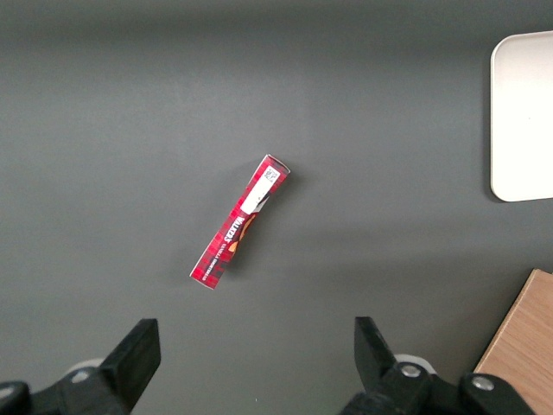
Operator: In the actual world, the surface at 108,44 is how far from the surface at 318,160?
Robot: Approx. 14.8 in.
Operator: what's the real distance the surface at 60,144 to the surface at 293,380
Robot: Approx. 22.7 in.
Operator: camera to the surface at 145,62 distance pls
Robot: Approx. 20.7 in.
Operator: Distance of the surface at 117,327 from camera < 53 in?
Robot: Yes.
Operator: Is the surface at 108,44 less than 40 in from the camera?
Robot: Yes.
